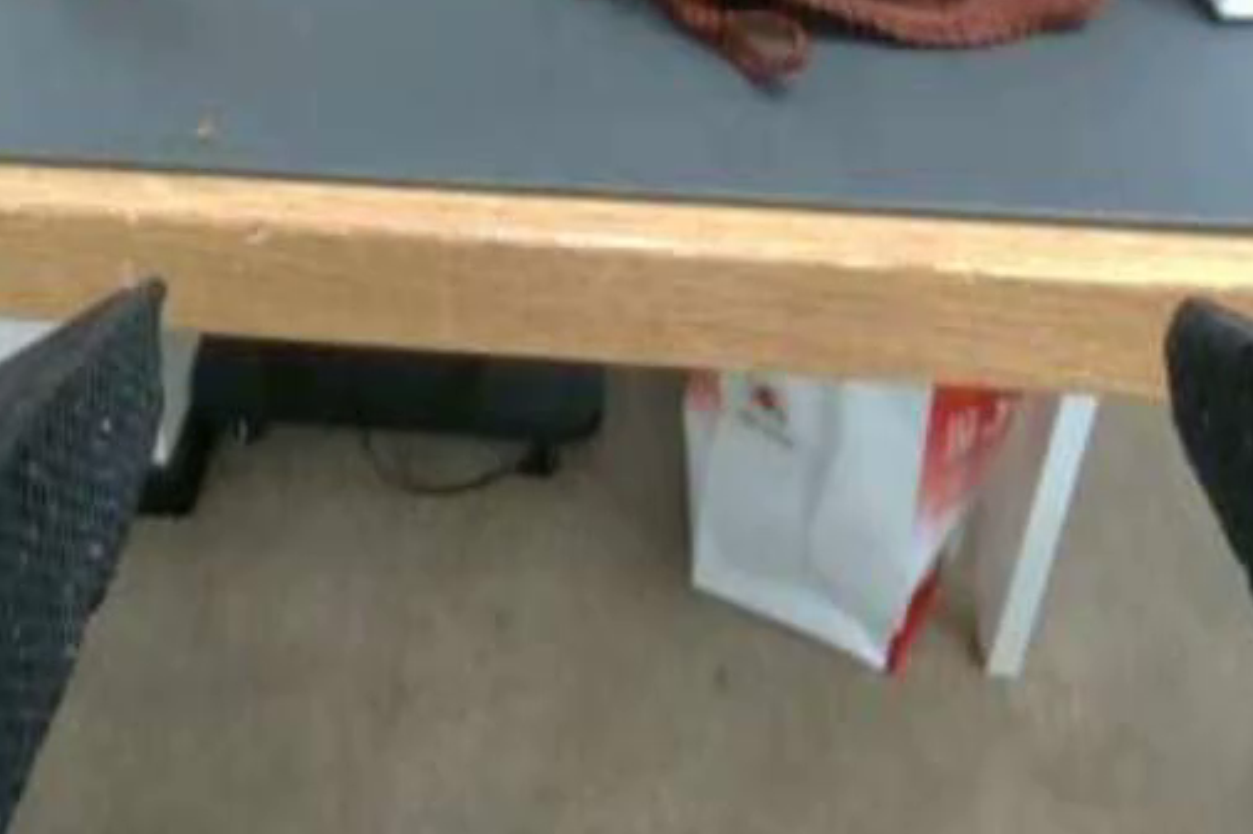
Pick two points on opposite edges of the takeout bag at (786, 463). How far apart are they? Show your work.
Actual size ≈ 25.3 cm
Edges: (688, 420), (955, 537)
Size in pixels = √((955 − 688)² + (537 − 420)²) = 292 px
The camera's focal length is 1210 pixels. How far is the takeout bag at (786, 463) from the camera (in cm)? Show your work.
Depth = focal length × actual size / size in pixels = 1210 × 25.3 / 292 = 104.8 cm
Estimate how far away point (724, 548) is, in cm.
116.6
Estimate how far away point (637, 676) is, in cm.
113.2
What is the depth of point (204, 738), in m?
1.09
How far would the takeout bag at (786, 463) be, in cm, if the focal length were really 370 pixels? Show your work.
Depth = focal length × actual size / size in pixels = 370 × 25.3 / 292 = 32.1 cm
